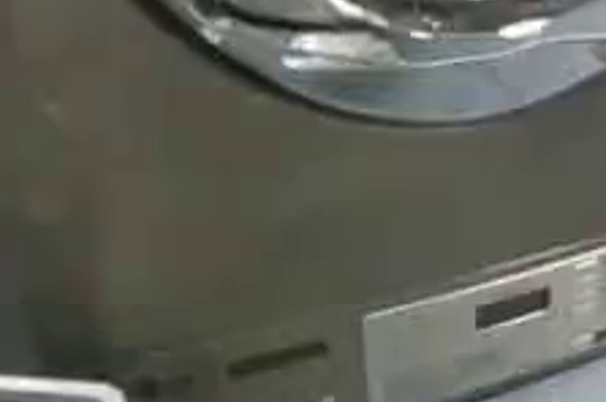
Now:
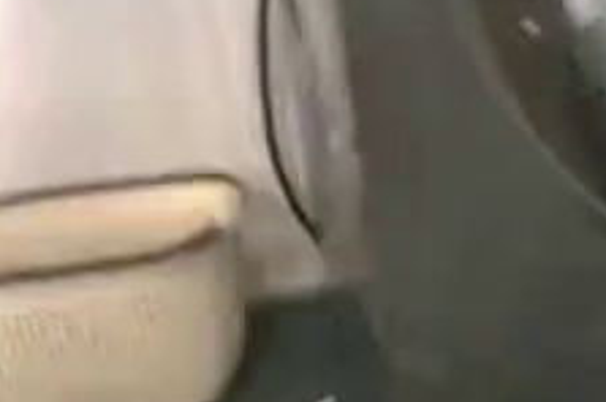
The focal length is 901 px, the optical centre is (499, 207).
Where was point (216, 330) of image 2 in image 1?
out of view
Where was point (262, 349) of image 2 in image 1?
out of view
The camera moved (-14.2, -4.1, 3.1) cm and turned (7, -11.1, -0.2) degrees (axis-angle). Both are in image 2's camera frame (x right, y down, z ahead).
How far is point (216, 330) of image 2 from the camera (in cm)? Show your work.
In image 1: out of view, so can't triangulate
Estimated depth ≈ 108.3 cm
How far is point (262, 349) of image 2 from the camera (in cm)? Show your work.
In image 1: out of view, so can't triangulate
Estimated depth ≈ 123.3 cm
